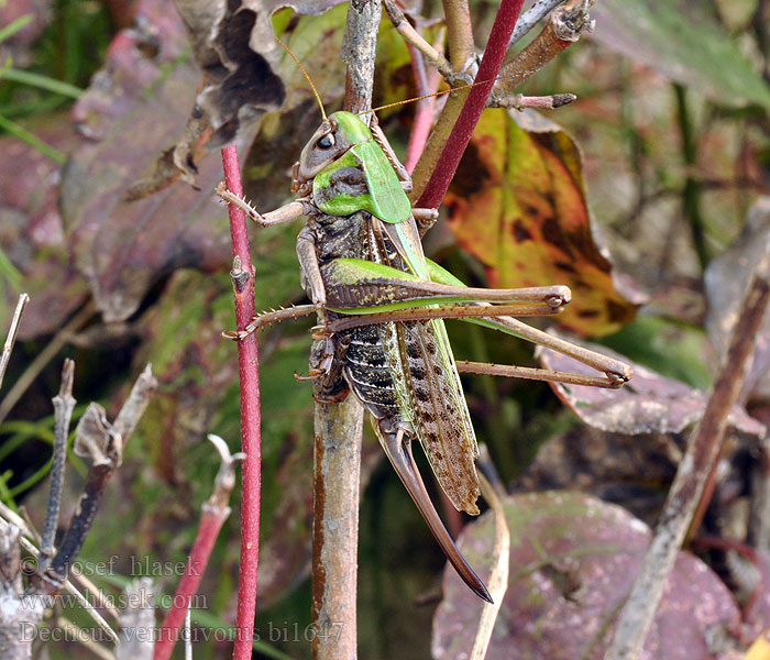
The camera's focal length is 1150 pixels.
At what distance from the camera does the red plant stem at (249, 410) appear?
Measured from the camera, the red plant stem at (249, 410) is 12.3 cm away.
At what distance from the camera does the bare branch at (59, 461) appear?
Measured from the camera, the bare branch at (59, 461) is 12.2 cm away.
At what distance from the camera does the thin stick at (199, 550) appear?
Measured from the camera, the thin stick at (199, 550) is 12.0 cm away.
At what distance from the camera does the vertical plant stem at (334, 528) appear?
Measured from the camera, the vertical plant stem at (334, 528) is 13.0 cm away.
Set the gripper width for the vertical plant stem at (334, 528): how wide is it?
The real-world width of the vertical plant stem at (334, 528) is close to 0.5 cm.
